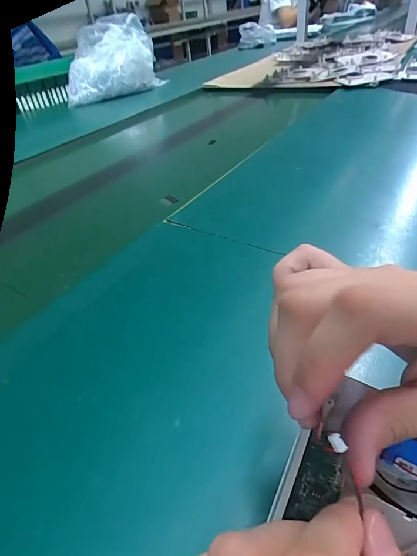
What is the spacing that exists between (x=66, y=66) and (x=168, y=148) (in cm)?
64.6

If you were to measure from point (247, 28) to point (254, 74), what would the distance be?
917 millimetres

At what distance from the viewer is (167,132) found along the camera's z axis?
3.784 ft

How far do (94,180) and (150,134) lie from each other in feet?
2.11

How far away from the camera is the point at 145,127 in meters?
1.12

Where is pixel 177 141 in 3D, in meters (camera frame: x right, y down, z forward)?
(-0.071, -0.311, 0.784)

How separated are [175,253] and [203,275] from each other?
0.05 meters

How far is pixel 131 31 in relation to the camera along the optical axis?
3.411 feet

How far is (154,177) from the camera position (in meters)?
0.77

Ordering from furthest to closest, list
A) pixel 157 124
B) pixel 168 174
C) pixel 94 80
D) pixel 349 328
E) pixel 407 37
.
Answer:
1. pixel 407 37
2. pixel 157 124
3. pixel 94 80
4. pixel 168 174
5. pixel 349 328

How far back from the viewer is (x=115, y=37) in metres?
1.04

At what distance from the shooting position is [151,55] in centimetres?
107.3

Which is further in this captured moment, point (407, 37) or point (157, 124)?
point (407, 37)

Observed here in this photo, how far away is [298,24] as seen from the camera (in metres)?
1.91

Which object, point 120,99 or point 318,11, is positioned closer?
point 120,99

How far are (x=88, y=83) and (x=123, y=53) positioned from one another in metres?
0.14

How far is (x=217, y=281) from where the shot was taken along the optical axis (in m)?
0.48

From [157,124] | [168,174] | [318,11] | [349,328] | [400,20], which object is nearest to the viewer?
[349,328]

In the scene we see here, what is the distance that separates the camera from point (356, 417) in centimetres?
12.0

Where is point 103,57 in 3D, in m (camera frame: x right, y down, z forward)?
(-0.325, -0.682, 1.069)

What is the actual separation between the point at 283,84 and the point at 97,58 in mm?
592

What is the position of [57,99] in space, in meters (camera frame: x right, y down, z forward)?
(-0.489, -0.577, 1.116)
